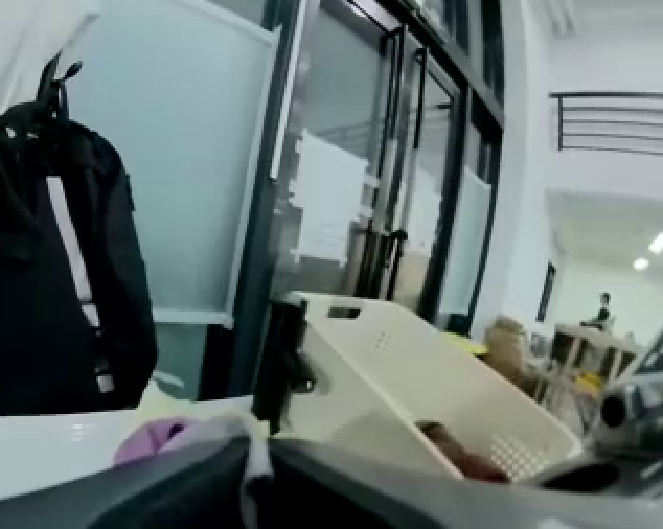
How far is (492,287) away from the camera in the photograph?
308.4 cm

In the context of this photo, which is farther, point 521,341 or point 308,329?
point 521,341

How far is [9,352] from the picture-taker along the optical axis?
0.23 meters

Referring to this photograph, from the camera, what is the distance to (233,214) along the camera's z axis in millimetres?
1209

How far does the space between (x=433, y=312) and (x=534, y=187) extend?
197.9 cm

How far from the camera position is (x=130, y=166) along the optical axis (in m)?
0.89

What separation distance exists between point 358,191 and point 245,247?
752 mm

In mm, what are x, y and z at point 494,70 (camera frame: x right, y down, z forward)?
(1864, -2095, 3156)

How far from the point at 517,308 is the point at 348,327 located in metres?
3.55

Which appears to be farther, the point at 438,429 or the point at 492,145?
the point at 492,145

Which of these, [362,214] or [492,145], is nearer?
[362,214]

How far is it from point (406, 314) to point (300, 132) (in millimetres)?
1042

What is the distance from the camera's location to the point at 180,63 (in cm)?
95.2

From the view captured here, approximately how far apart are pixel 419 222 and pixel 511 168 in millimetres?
1662

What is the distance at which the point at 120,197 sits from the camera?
443 mm

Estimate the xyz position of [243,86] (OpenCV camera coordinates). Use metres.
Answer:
(-0.324, -0.727, 1.154)

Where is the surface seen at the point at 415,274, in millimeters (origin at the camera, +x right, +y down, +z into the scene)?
(585, 70, 2252)

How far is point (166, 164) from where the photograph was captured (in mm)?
979

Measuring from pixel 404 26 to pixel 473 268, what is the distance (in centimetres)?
223.1

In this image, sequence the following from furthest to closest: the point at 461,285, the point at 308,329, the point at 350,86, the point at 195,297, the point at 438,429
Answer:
the point at 461,285
the point at 350,86
the point at 195,297
the point at 438,429
the point at 308,329

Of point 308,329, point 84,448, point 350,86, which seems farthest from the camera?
point 350,86

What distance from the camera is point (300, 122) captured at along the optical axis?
1.30 metres

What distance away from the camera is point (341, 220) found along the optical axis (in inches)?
64.14
